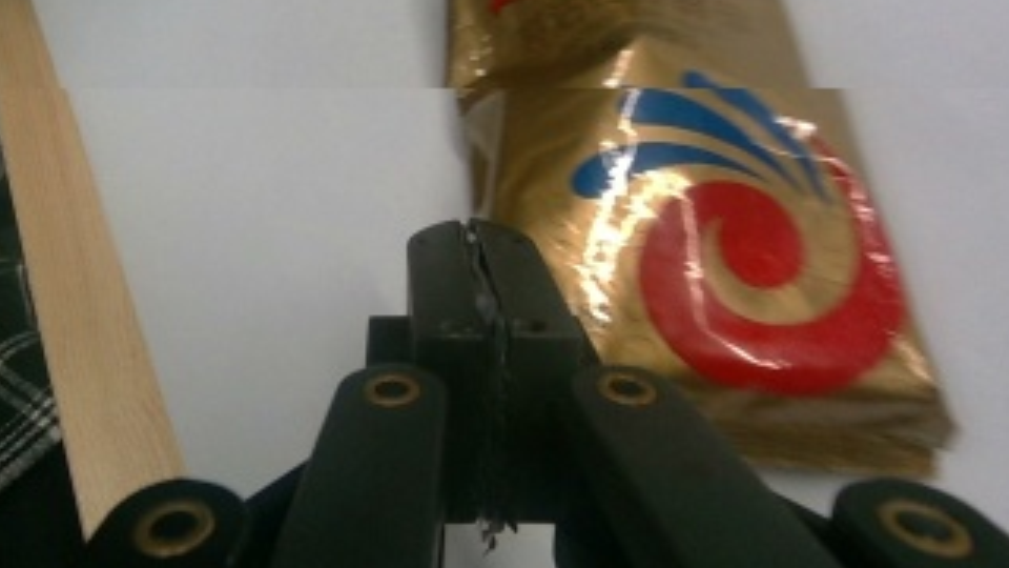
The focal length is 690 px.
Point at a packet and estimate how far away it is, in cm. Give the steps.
Pixel: (663, 159)
Endpoints: (517, 228), (841, 114)
Span in the image = √((841 - 517)² + (228 - 114)²) = 343 px
True span ≈ 6.8 cm
Distance = focal length × true span / span in the image = 690 × 6.8 / 343 = 13.7 cm
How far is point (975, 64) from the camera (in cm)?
16.8
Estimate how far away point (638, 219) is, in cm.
12.2
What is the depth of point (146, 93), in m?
0.214
